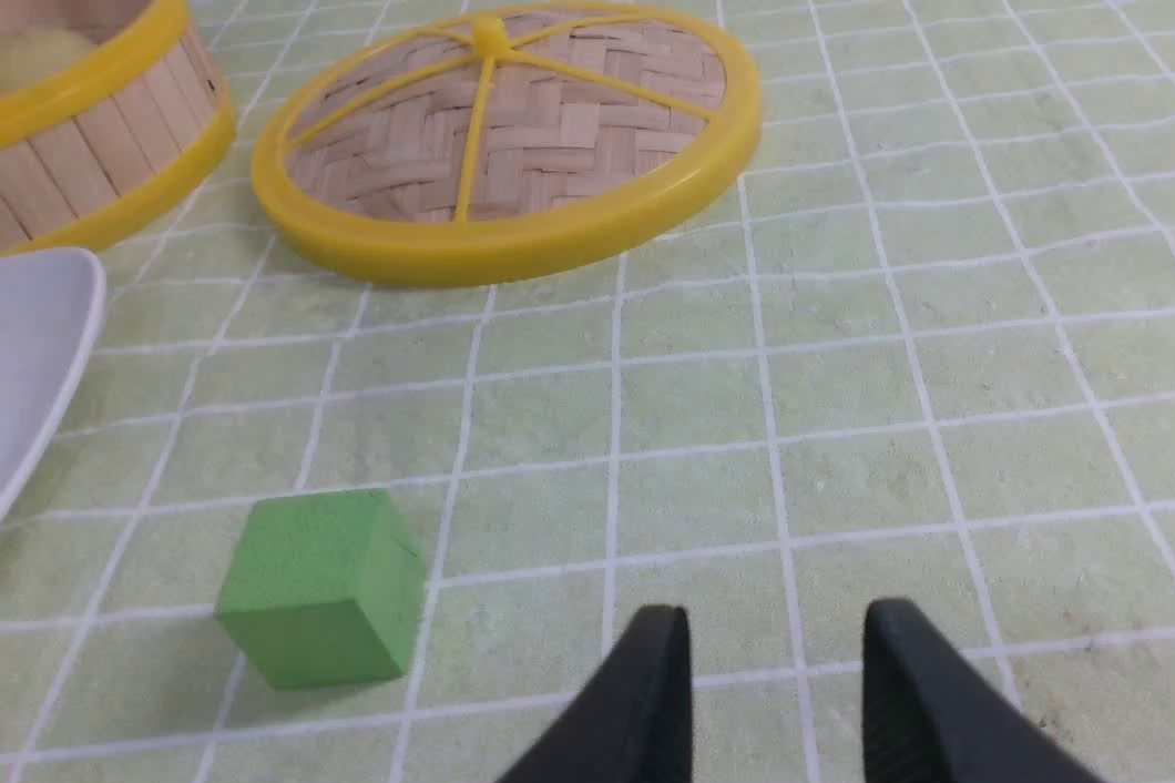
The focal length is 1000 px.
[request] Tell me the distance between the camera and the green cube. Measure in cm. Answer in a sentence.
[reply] I'd estimate 23.5 cm.
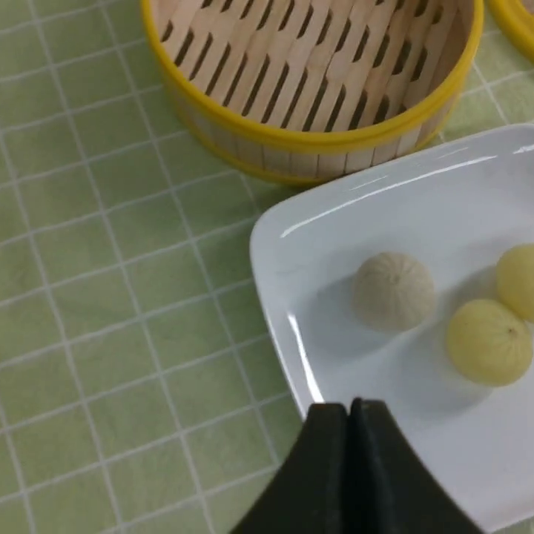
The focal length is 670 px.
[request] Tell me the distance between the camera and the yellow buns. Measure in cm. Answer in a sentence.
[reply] I'd estimate 40.6 cm.
